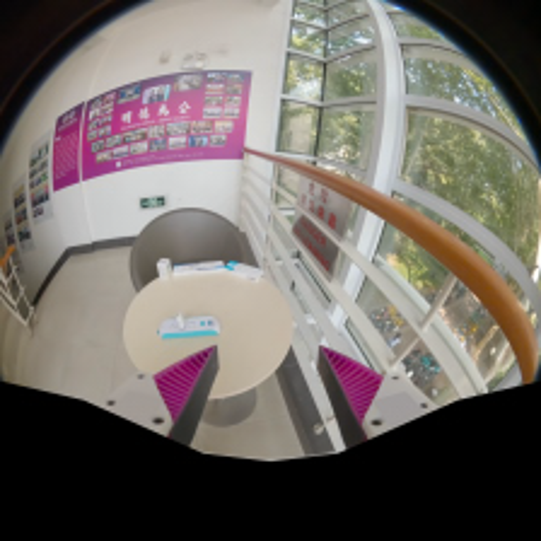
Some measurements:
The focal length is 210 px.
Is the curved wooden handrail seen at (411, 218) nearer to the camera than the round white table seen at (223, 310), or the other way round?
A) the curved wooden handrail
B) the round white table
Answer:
A
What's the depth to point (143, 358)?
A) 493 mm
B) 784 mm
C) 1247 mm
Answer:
A
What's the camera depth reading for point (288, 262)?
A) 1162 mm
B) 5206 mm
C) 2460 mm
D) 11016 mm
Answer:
A
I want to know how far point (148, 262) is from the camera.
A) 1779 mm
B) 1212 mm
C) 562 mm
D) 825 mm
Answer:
B
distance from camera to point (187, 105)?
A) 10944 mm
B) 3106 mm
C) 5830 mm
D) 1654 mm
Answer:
D
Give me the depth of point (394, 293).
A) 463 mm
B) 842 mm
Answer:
A
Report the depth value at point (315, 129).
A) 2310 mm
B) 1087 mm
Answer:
A
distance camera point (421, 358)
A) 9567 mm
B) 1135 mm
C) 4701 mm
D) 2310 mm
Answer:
B
